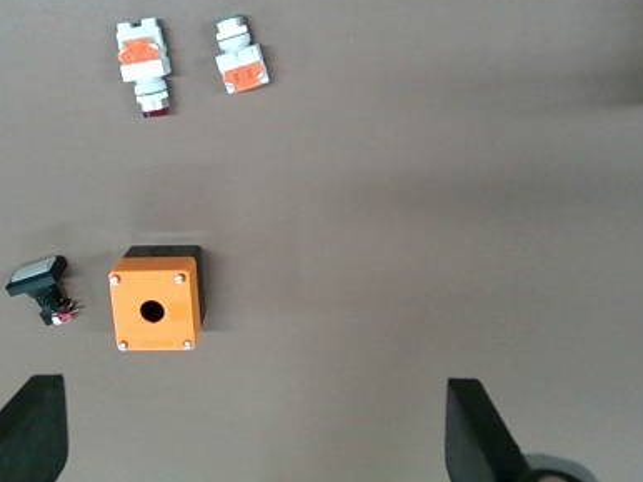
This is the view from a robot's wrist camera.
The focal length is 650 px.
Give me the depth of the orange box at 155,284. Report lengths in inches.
22.3 inches from the camera.

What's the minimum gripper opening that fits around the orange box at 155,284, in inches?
Just about 3.1 inches.

